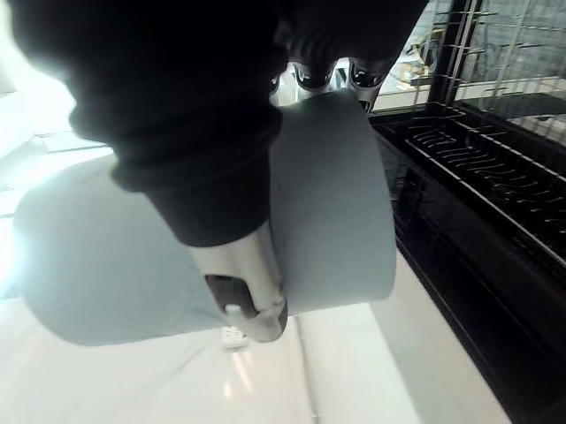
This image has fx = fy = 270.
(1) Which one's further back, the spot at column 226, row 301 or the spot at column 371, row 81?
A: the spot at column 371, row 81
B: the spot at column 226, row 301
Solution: A
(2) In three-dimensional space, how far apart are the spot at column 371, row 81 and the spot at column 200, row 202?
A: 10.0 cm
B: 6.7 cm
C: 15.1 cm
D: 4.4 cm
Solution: A
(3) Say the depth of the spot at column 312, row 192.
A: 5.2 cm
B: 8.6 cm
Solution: B
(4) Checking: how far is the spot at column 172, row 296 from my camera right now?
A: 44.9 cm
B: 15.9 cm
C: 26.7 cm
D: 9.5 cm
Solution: D
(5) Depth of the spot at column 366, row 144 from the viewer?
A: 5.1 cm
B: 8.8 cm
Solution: B
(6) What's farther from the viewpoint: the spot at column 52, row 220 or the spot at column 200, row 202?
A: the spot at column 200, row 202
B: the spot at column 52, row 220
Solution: B
